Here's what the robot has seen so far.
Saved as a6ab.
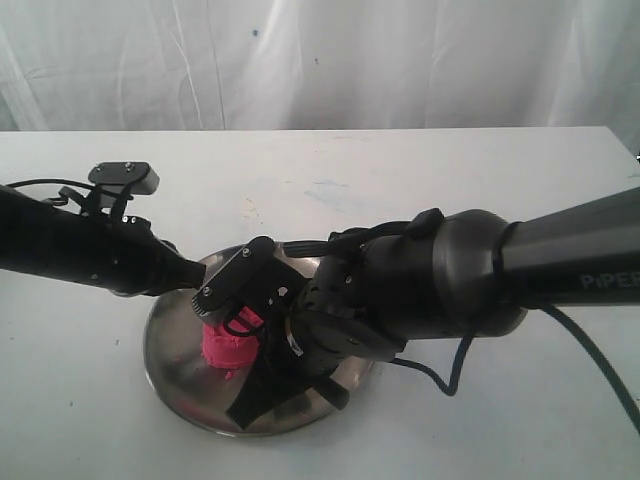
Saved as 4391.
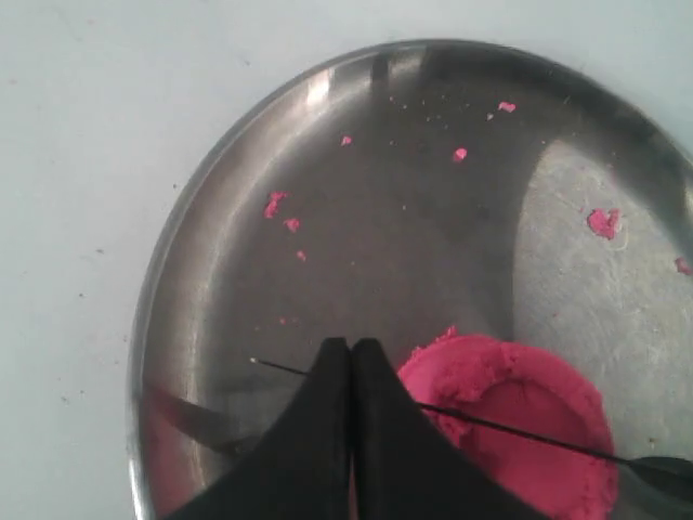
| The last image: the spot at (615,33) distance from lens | 299 mm |
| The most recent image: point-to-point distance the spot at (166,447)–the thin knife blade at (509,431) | 102 mm |
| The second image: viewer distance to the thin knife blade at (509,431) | 160 mm |
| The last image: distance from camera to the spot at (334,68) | 214 mm |
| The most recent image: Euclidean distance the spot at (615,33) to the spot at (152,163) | 259 mm |
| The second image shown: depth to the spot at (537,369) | 169 mm |
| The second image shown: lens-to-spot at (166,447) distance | 159 mm |
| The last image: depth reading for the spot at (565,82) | 253 mm |
